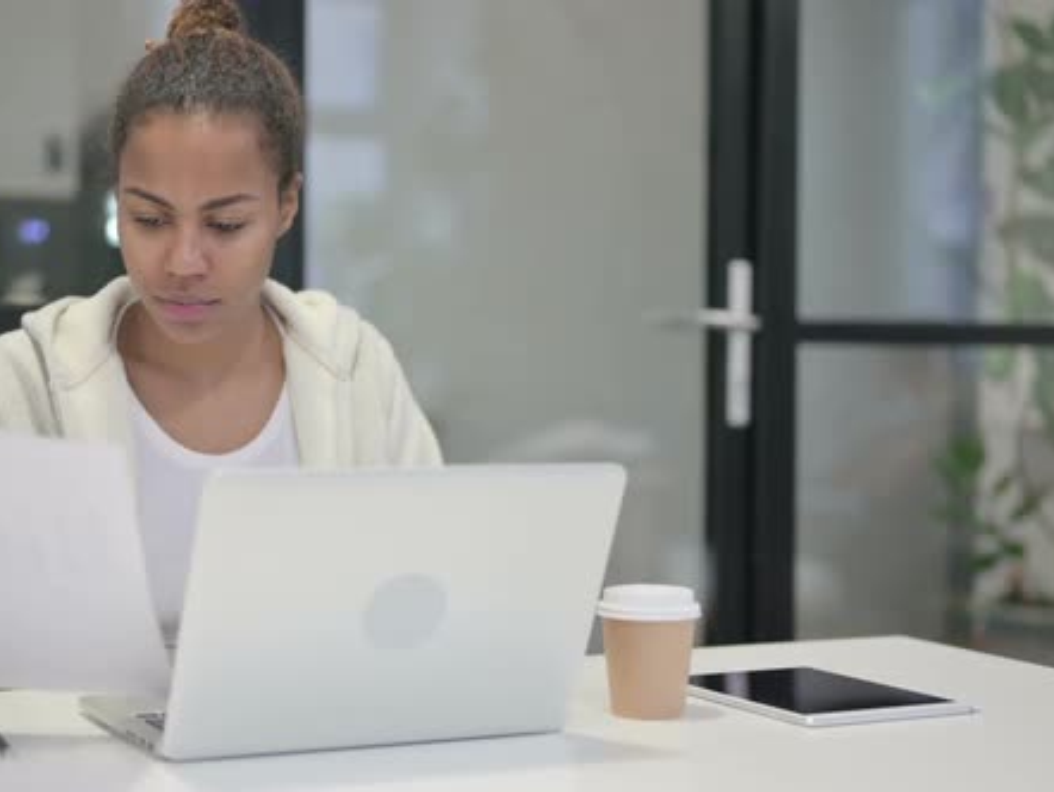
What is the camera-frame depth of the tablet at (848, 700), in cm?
238.9
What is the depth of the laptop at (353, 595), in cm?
211.7
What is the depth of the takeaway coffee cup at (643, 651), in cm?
234.0
